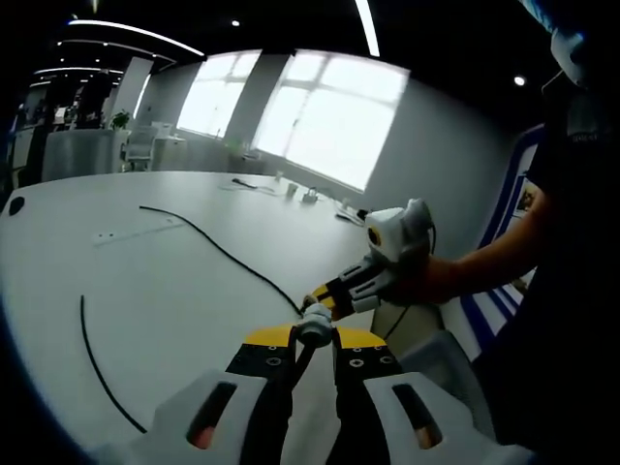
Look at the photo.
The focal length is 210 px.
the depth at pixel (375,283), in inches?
9.5 in
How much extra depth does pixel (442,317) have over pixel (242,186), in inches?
32.4 in
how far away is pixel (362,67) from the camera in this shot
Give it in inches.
81.2 in
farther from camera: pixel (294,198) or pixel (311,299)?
pixel (294,198)
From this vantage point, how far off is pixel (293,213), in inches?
41.1 in
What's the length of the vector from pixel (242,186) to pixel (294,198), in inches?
14.7 in
